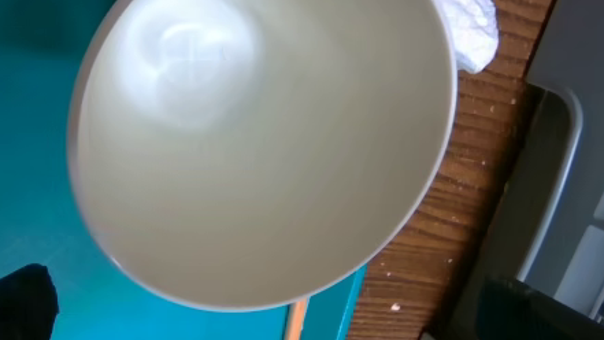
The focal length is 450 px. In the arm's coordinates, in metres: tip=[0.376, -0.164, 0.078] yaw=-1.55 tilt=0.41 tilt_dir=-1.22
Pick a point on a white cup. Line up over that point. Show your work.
White cup: at (263, 103)
Going straight down, the gripper lands at: (262, 290)
Gap right in the picture ≈ 0.019 m
Gap up in the picture ≈ 0.029 m
Picture right, in the arm's axes = (cos(yaw), sin(yaw)) = (cos(-1.55), sin(-1.55)) = (0.021, -1.000)
Picture up, in the arm's axes = (-sin(yaw), cos(yaw)) = (1.000, 0.021)
Move = gap right * picture right + gap up * picture up = 0.019 * (0.021, -1.000) + 0.029 * (1.000, 0.021) = (0.029, -0.018) m
Target = tip + move = (0.376, -0.164) + (0.029, -0.018) = (0.405, -0.182) m
Distance to move = sqrt(0.029^2 + (-0.018)^2) = 0.034 m
Lined up already (within 0.02 m)? 0.034 >= 0.02, so no
